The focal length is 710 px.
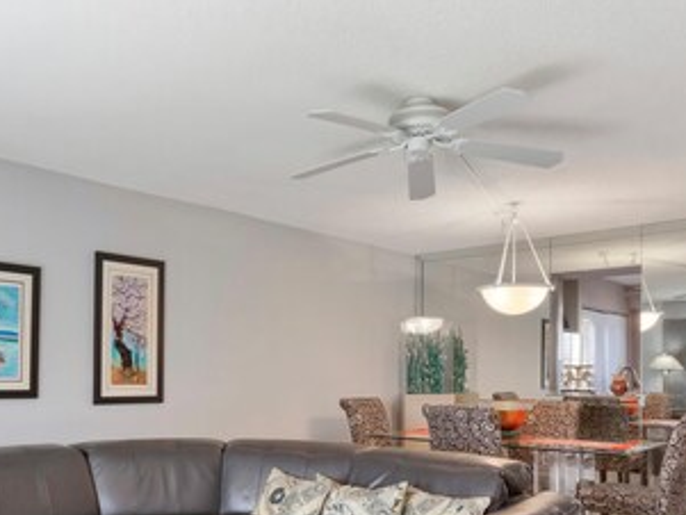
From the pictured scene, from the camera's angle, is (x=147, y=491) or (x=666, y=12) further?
(x=147, y=491)

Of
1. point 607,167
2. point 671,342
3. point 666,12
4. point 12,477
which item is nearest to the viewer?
point 666,12

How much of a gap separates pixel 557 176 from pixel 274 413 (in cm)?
275

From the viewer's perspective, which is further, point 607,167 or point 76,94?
point 607,167

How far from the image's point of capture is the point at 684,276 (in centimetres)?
588

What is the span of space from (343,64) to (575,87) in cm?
102

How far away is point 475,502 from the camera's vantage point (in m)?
3.09

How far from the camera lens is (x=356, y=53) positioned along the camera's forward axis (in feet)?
9.37

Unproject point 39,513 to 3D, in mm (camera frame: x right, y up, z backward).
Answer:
(-1459, -1232, -3191)

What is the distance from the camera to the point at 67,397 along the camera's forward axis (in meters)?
4.21

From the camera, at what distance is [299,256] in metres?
6.01

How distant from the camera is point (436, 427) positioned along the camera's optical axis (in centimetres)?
469

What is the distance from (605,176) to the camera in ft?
15.0

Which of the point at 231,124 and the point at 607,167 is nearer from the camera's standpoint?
the point at 231,124

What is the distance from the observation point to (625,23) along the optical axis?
8.76 ft

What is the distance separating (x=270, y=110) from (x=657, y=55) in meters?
1.62

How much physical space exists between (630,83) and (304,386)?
11.8 ft

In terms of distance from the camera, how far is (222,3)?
8.03 feet

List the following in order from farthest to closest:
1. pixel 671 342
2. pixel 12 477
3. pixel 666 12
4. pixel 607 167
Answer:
1. pixel 671 342
2. pixel 607 167
3. pixel 12 477
4. pixel 666 12

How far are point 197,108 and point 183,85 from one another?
0.87 feet

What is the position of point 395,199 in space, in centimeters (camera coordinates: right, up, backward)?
(35, 39, -509)

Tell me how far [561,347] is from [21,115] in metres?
5.00

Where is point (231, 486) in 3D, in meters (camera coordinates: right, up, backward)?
(-0.63, -1.29, -3.83)
